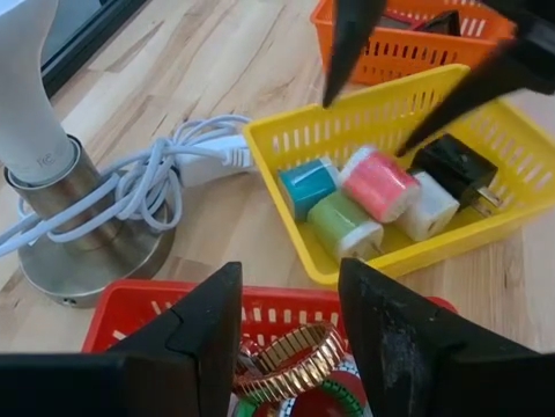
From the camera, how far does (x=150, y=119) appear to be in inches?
12.69

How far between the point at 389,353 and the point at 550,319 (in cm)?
18.2

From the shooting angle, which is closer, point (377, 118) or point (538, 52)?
point (538, 52)

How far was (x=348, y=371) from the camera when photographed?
170 mm

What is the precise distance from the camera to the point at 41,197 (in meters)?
0.18

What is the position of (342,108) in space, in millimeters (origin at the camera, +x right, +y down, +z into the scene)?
(40, -62, 236)

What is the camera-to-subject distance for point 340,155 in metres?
0.26

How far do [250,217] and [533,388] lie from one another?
0.22 m

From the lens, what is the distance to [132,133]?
1.028ft

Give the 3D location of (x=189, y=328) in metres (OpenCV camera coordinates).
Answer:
(-0.016, 0.021, 0.065)

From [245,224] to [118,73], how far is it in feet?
0.76

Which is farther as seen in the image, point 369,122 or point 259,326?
point 369,122

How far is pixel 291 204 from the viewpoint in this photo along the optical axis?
0.758 feet

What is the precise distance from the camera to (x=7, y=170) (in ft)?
0.59

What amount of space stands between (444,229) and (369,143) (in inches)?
2.95

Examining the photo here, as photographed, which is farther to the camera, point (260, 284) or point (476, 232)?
point (260, 284)

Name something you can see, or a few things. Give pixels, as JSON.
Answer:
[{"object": "red tray", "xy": [138, 324]}]

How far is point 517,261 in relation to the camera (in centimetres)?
22.7
